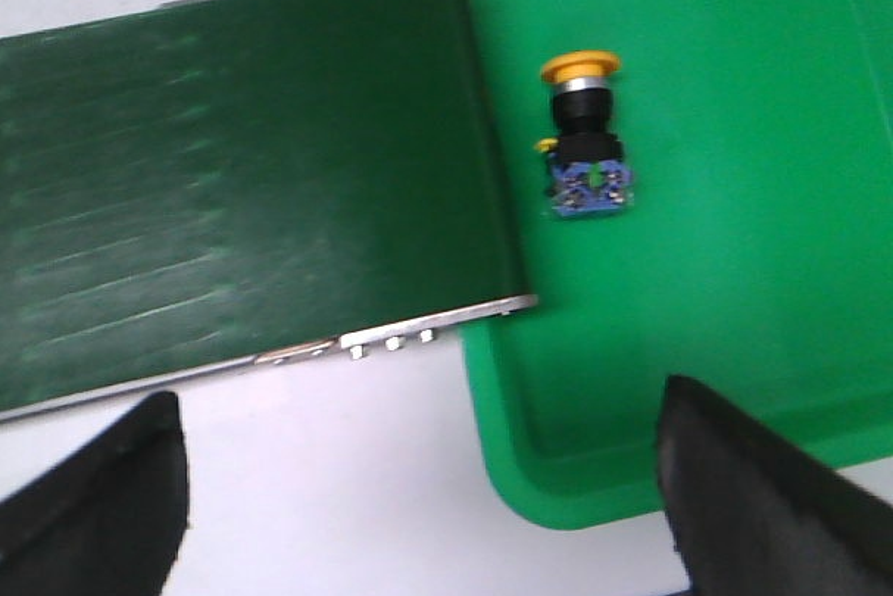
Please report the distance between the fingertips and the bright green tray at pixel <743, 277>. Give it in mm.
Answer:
291mm
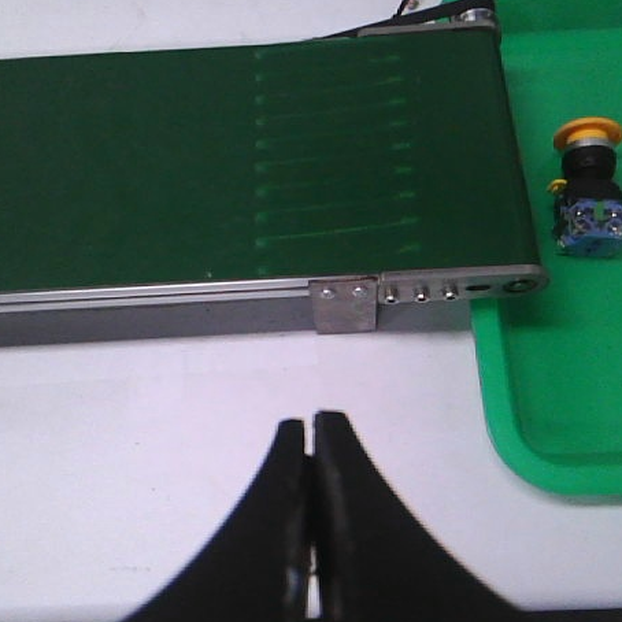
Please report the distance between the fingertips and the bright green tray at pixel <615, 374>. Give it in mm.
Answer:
292mm
